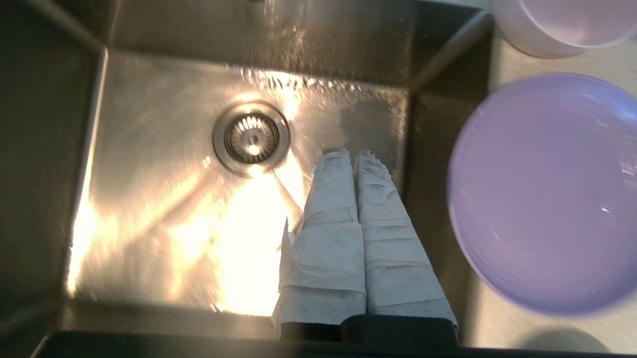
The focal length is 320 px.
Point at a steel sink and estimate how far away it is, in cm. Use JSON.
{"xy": [150, 209], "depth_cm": 48.2}
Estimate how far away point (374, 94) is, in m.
0.514
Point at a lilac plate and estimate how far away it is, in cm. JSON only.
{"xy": [547, 194], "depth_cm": 28.2}
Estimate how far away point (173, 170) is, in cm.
48.9
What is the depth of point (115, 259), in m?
0.472
